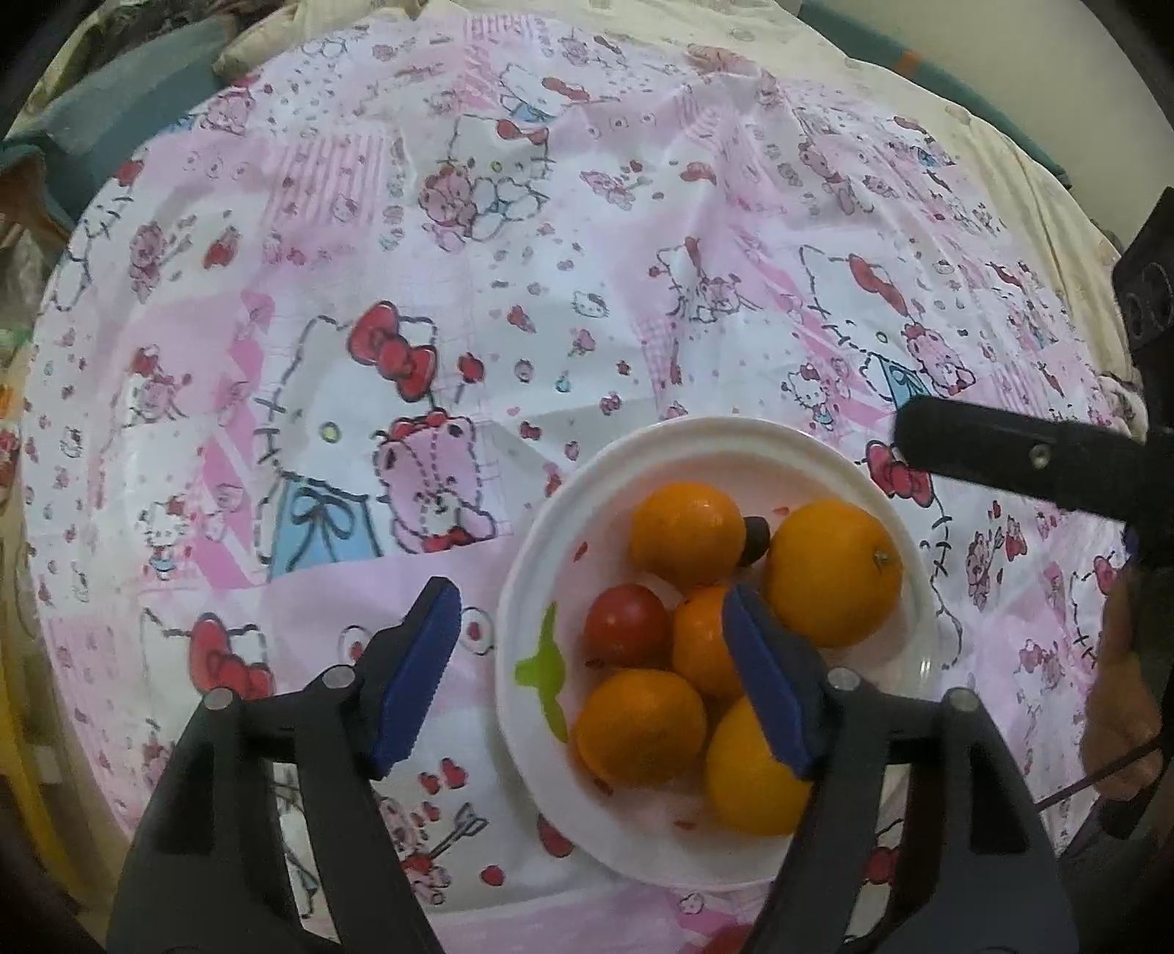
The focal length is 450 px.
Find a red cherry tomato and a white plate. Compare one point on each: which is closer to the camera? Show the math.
Red cherry tomato: at (629, 624), depth ≈ 14.8 cm
White plate: at (658, 836), depth ≈ 12.4 cm
Comparison: 12.4 < 14.8
Closer to the camera: white plate
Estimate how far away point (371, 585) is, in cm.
14.5
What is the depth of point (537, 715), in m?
0.135
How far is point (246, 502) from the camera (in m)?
0.149
